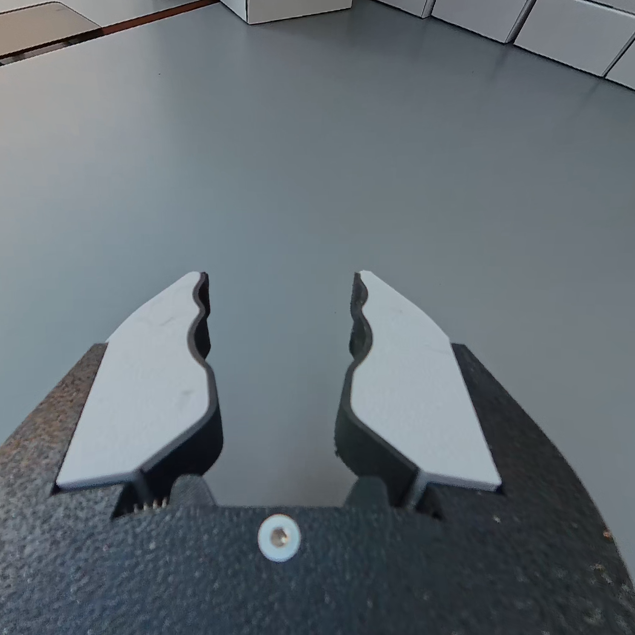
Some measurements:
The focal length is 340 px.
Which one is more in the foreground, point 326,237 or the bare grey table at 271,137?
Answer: point 326,237
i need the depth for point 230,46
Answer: 353 mm
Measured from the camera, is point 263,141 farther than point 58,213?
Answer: yes
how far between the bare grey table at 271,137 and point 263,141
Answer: 9 mm
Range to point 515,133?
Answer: 329 mm
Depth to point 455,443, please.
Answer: 70 mm
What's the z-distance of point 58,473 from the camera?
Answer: 57 mm
